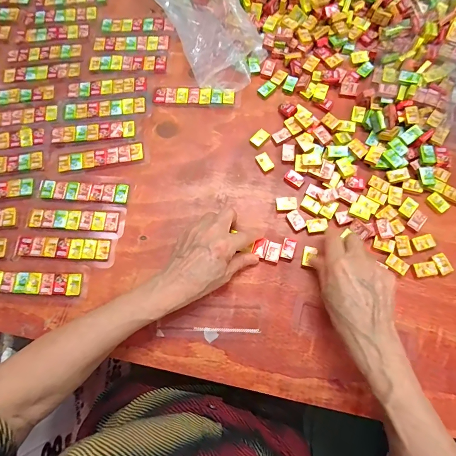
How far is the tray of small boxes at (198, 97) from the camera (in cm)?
46.0
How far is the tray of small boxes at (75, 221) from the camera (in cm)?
41.1
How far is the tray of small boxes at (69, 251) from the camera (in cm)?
39.9
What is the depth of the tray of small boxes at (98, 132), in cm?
44.7
